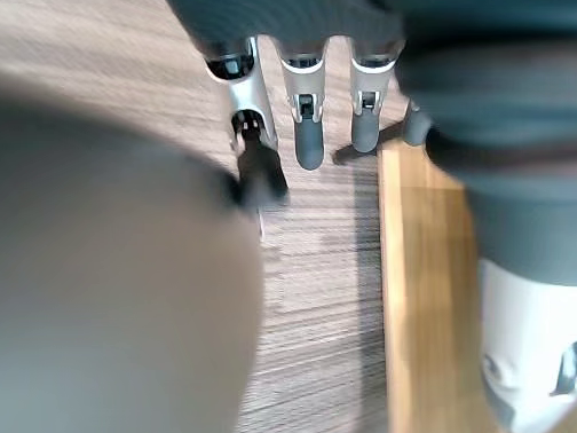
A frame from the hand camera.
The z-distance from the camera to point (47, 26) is 40.8 centimetres.
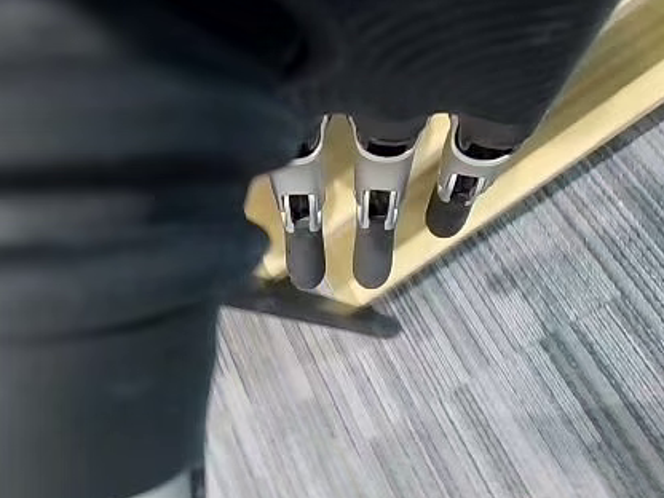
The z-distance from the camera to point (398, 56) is 6.9 centimetres.
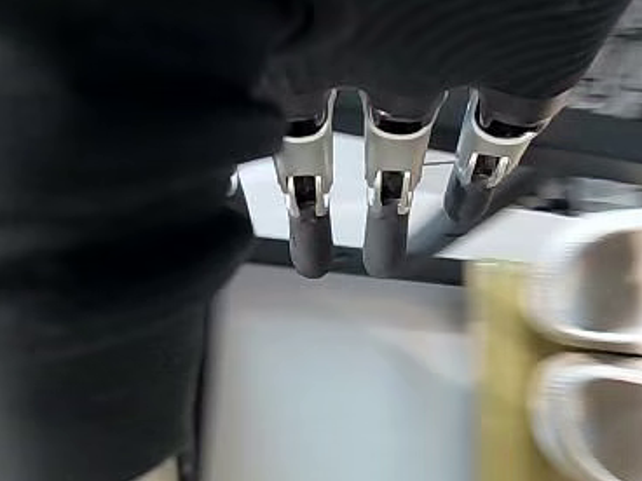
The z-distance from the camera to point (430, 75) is 7.8 centimetres.
